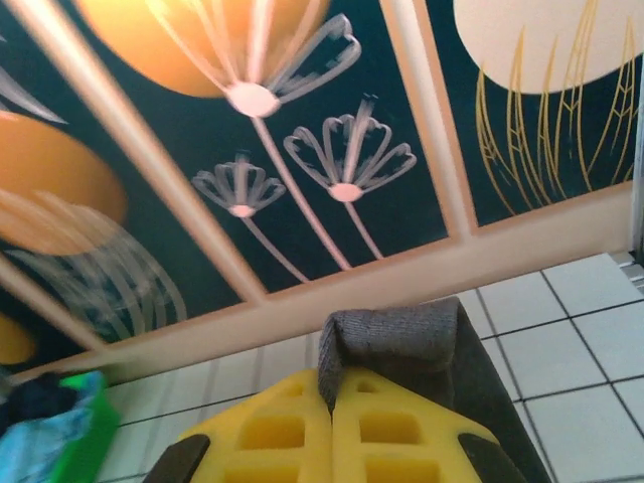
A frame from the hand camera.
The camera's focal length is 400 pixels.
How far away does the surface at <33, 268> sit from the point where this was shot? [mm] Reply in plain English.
The distance from the camera to the surface at <33, 268> comes out to 632 millimeters.
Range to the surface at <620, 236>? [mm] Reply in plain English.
The image puts the surface at <620, 236> at a depth of 591 millimeters.
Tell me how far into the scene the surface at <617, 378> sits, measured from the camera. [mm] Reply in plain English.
The image puts the surface at <617, 378> at a depth of 468 millimeters.
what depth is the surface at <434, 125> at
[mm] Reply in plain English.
The depth of the surface at <434, 125> is 487 millimeters.
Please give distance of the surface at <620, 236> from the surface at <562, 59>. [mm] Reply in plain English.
The surface at <620, 236> and the surface at <562, 59> sit about 303 millimeters from each other.
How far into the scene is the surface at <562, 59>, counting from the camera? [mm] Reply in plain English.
From the viewpoint of this photo, the surface at <562, 59> is 441 millimeters away.
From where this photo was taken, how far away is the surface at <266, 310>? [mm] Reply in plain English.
The depth of the surface at <266, 310> is 691 millimeters.
